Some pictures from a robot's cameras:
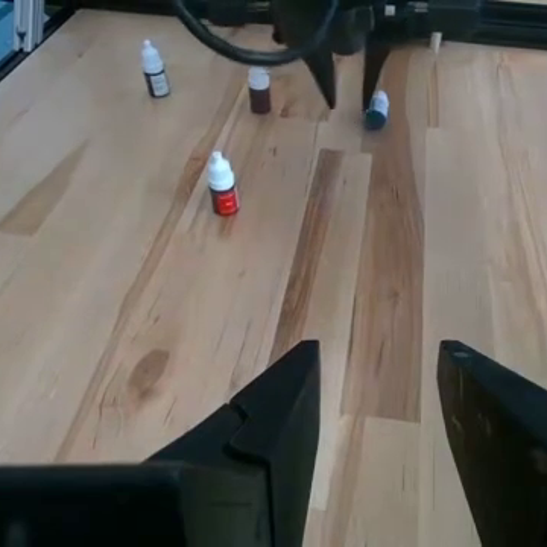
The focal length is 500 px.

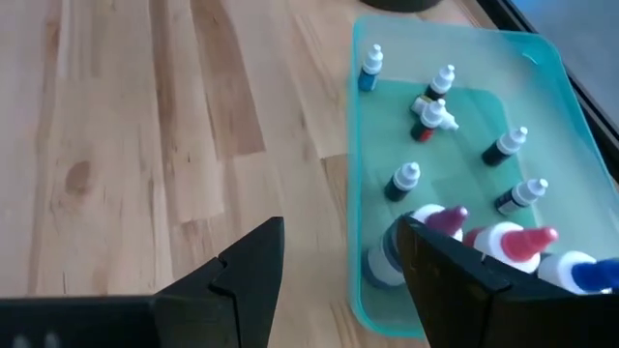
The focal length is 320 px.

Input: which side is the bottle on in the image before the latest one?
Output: left
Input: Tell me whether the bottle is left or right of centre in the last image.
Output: right
